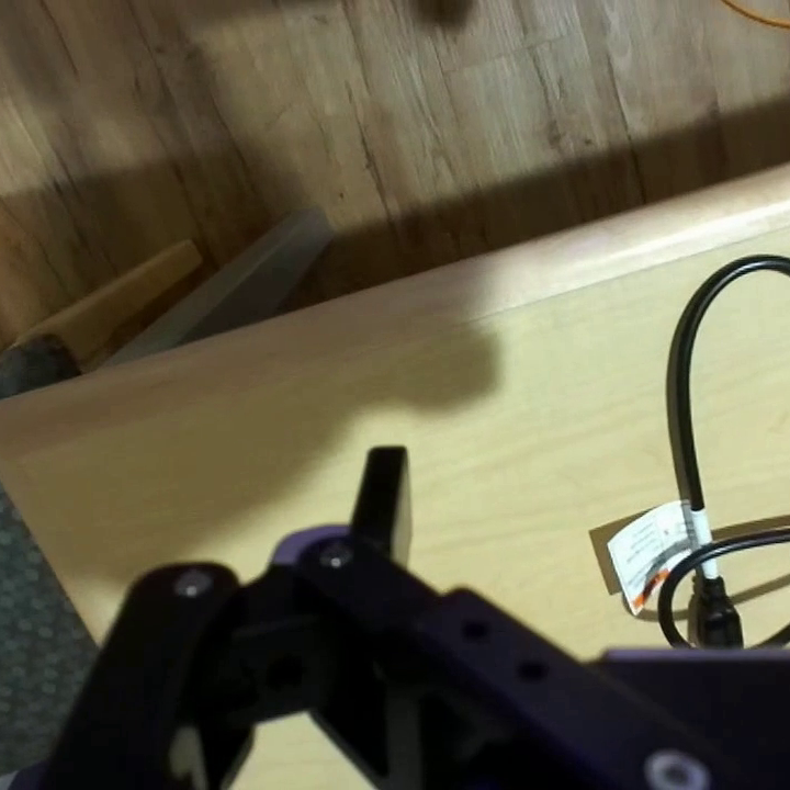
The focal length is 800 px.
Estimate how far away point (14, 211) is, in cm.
119.1
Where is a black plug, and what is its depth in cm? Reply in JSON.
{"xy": [713, 610], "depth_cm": 44.9}
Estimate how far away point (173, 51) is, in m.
1.107
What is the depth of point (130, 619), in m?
0.099
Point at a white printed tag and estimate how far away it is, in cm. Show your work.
Pixel: (650, 544)
Opposite edges: (619, 583), (683, 503)
Span in the image = sqrt((683 - 619)^2 + (583 - 503)^2) = 102 px
True span: about 5.7 cm
Depth = focal length * true span / span in the image = 800 * 5.7 / 102 = 44.7 cm
